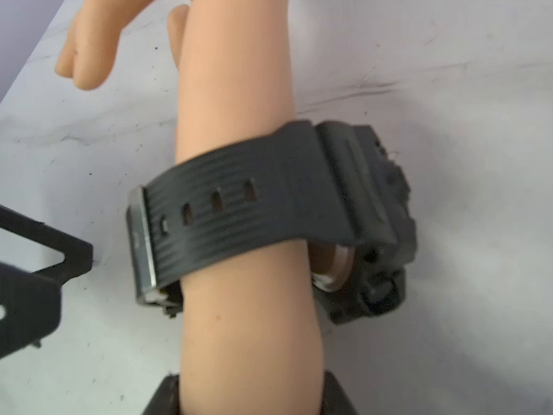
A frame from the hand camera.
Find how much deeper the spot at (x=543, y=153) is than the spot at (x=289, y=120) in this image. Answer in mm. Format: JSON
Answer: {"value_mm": 25}
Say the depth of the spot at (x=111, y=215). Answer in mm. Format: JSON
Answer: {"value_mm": 213}
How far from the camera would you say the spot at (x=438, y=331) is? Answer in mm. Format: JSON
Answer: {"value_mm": 111}
